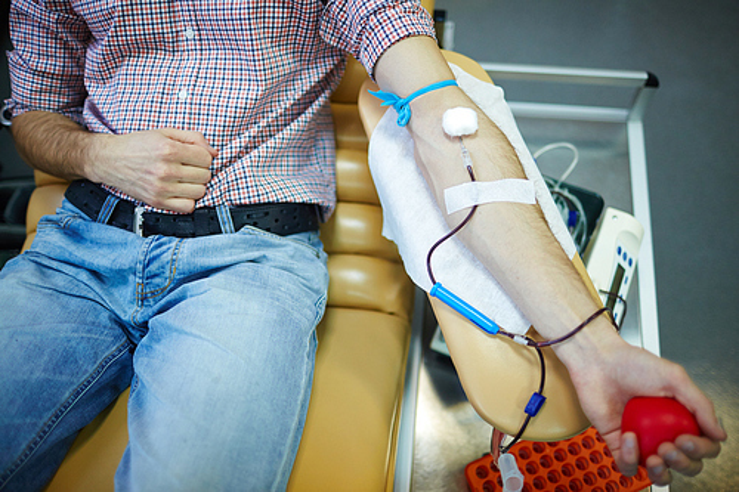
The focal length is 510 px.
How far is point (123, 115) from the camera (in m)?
0.657
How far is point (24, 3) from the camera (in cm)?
65.1
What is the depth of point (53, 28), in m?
0.669
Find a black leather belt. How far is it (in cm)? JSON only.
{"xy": [195, 219], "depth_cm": 62.8}
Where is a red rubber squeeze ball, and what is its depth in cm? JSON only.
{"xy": [656, 423], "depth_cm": 39.0}
